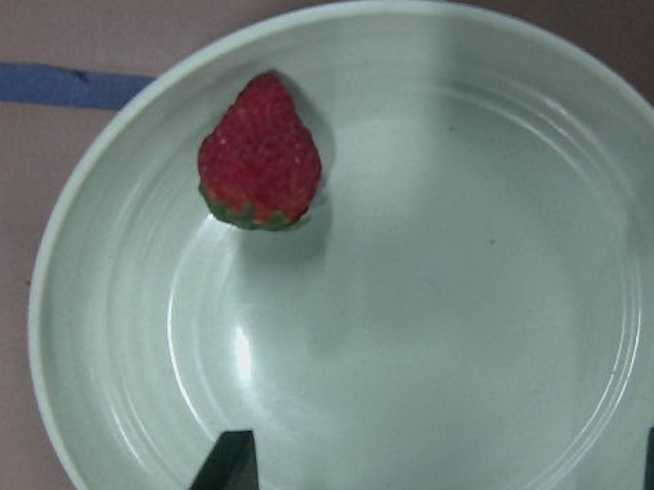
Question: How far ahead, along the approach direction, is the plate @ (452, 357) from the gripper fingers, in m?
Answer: 0.046 metres in the pointing direction.

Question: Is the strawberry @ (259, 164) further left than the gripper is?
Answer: yes

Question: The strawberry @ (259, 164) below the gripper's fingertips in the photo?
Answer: No.

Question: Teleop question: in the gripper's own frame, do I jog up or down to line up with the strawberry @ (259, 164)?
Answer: Go up.

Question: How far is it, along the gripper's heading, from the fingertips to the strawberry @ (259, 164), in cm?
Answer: Estimated 1.4 centimetres.

